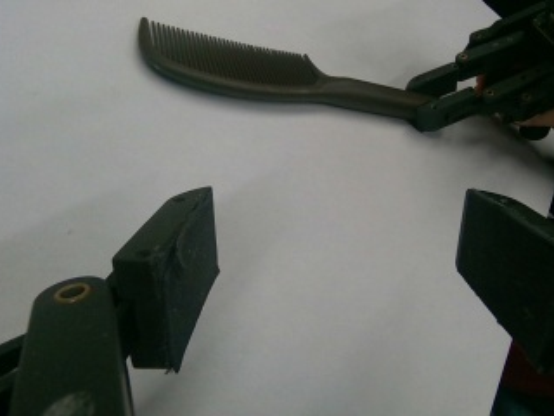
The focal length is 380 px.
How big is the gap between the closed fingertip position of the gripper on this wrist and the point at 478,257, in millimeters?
41

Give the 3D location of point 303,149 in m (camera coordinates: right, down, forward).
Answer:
(0.016, -0.033, 0.214)

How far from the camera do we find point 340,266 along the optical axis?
18.5cm

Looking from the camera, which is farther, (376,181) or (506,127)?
(506,127)

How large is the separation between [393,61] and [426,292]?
200mm

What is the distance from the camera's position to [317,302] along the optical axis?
170mm

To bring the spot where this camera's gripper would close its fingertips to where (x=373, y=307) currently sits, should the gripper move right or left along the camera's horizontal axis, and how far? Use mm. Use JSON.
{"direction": "right", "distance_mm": 30}

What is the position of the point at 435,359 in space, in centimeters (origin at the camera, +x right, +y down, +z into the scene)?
(7.9, 7.5, 18.1)

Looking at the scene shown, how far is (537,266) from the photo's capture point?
0.073 metres

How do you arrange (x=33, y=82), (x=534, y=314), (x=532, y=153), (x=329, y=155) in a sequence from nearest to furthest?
1. (x=534, y=314)
2. (x=33, y=82)
3. (x=329, y=155)
4. (x=532, y=153)

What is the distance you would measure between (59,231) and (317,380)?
0.377 feet

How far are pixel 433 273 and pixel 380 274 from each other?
39mm

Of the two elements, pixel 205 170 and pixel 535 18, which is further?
pixel 535 18

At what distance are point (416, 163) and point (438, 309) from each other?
3.98 inches

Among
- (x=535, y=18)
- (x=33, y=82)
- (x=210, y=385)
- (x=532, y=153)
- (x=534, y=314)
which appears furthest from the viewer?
(x=532, y=153)

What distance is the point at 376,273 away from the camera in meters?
0.192

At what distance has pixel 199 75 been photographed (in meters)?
0.201

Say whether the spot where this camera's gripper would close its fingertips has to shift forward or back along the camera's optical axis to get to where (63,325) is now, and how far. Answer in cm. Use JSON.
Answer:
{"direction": "back", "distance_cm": 5.0}

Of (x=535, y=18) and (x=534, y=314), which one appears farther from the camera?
(x=535, y=18)

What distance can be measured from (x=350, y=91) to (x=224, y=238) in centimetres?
13.4

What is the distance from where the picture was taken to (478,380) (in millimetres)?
186

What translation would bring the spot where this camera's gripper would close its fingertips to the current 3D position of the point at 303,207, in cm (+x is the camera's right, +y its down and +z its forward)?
(-0.3, -0.2, 8.3)

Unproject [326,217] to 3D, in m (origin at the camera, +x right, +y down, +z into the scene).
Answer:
(0.026, 0.005, 0.197)

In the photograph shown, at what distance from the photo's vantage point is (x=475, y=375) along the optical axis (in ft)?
0.612

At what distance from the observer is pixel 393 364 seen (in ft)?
0.558

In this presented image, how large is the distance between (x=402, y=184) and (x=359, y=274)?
78 millimetres

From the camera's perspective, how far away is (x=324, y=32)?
0.285 meters
